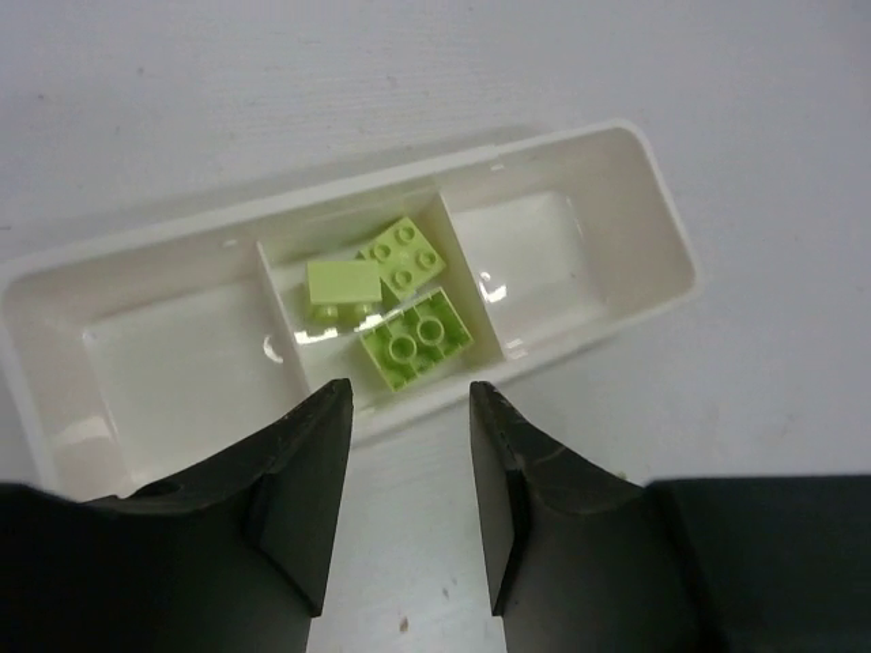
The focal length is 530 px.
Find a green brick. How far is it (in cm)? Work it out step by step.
Position in the image: (428, 333)
Opposite edges: (376, 364), (457, 314)
Size in the image = √((457 − 376)² + (364 − 314)²) = 95 px
Physical size ≈ 4.5 cm
Distance = focal length × physical size ÷ size in the image = 530 × 4.5 ÷ 95 = 25.1 cm
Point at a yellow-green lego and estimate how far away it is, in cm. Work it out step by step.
Position in the image: (343, 289)
Opposite edges: (308, 294), (381, 292)
Size in the image = √((381 − 308)² + (294 − 292)²) = 73 px
Physical size ≈ 3.1 cm
Distance = focal length × physical size ÷ size in the image = 530 × 3.1 ÷ 73 = 22.5 cm
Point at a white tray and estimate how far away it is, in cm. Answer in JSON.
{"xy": [155, 343], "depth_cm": 23.4}
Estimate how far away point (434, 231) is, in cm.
26.0
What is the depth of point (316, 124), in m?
0.279
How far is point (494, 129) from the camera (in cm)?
31.4
